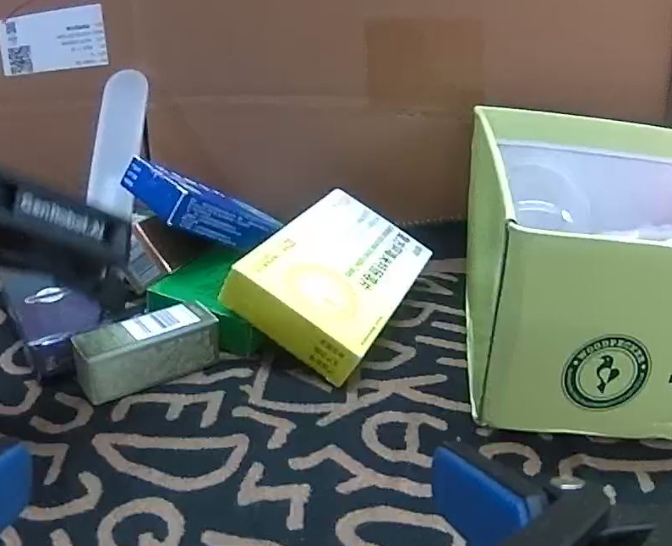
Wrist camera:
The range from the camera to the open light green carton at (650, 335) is 187 millimetres.
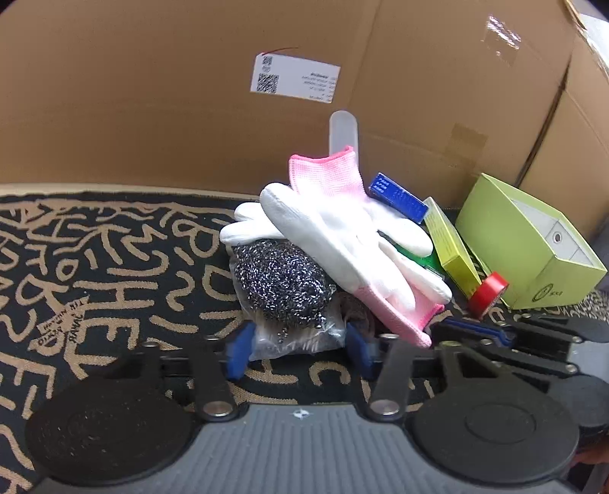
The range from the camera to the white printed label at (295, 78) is 218 millimetres.
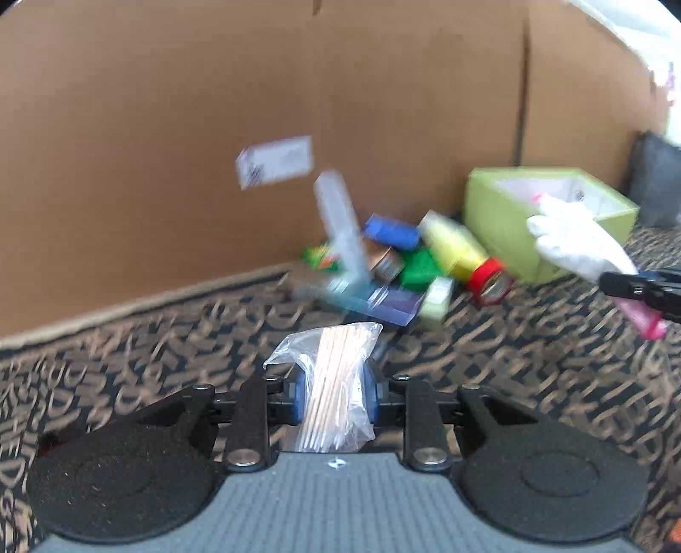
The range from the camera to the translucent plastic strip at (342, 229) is 337 millimetres.
